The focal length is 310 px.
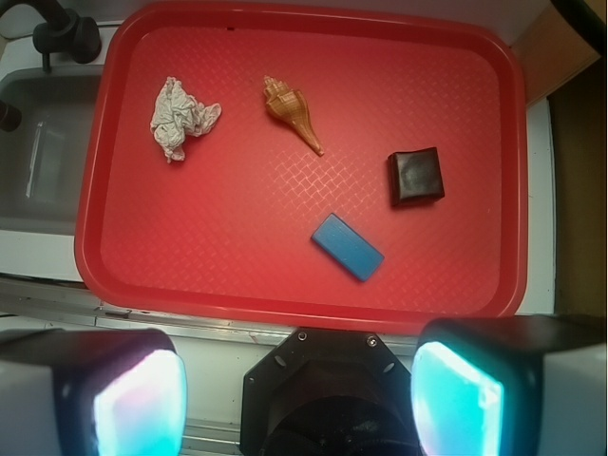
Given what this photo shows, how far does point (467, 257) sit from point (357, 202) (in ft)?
0.387

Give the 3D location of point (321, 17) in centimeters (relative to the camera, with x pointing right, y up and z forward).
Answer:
(3.3, 21.6, 30.4)

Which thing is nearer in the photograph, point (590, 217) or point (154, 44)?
point (590, 217)

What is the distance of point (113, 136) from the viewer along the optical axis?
1.008ft

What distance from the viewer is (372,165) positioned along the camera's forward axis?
0.302 m

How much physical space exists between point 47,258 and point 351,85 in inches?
14.05

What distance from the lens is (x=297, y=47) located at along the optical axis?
31.4 cm

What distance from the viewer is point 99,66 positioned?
0.319 meters

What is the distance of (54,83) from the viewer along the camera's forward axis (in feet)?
1.057

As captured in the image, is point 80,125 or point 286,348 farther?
point 80,125

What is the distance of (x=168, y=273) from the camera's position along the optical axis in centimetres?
29.9

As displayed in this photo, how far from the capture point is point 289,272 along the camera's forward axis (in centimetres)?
29.6

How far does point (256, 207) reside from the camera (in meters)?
0.301

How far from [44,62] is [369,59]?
0.344 metres

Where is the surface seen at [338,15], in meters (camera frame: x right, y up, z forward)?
(0.050, 0.218, 0.303)

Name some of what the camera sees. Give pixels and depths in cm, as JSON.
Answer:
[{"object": "tan seashell", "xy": [292, 109], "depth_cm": 28.6}, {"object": "black block", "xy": [417, 176], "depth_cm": 28.1}, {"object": "white paper", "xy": [181, 117], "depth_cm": 27.1}, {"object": "blue block", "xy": [347, 246], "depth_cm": 28.8}, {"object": "tray", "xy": [284, 309], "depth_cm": 28.7}]

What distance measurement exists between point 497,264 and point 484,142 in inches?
4.79
